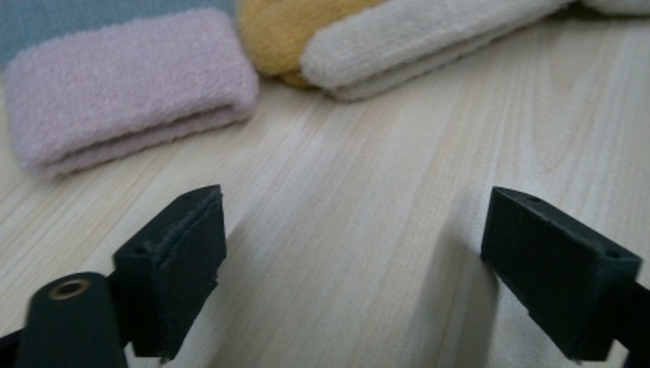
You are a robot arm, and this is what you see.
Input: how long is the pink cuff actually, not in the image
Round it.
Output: 0.08 m.
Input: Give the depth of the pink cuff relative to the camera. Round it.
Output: 0.11 m.
